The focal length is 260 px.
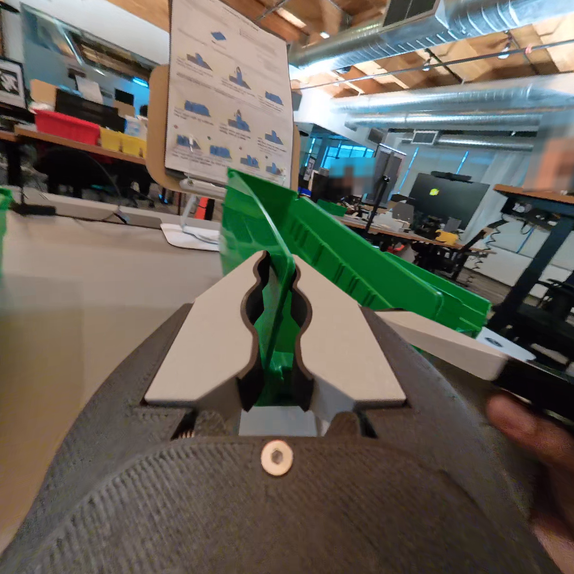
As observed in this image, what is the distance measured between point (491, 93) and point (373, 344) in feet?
19.53

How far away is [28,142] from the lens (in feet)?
4.39

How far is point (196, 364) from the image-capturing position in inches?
2.86

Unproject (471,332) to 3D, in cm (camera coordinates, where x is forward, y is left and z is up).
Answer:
(48.2, -32.8, -8.1)

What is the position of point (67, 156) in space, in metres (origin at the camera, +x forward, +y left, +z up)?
(1.579, 1.367, 0.810)

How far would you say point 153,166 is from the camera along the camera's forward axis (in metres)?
0.48

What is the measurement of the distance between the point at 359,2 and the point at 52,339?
5.62 metres

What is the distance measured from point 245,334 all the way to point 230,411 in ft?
0.07

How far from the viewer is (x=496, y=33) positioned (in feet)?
11.68

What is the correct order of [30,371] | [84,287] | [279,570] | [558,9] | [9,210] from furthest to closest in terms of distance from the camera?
[558,9], [9,210], [84,287], [30,371], [279,570]

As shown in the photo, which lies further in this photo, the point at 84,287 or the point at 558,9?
the point at 558,9

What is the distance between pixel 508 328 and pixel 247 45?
217.8 cm

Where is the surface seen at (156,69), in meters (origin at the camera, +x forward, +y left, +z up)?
(0.468, 0.243, 0.402)

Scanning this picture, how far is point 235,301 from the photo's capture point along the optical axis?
0.10m

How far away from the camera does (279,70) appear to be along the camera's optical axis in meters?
0.64

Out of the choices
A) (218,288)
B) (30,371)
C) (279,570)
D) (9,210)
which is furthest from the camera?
(9,210)

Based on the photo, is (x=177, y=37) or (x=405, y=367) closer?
(x=405, y=367)

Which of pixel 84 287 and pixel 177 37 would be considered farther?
pixel 177 37

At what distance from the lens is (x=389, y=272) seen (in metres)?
0.20

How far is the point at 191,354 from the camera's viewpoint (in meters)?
0.07

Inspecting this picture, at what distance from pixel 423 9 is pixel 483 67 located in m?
2.84

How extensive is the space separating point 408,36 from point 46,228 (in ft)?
12.55

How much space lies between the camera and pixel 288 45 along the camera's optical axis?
426.9 cm
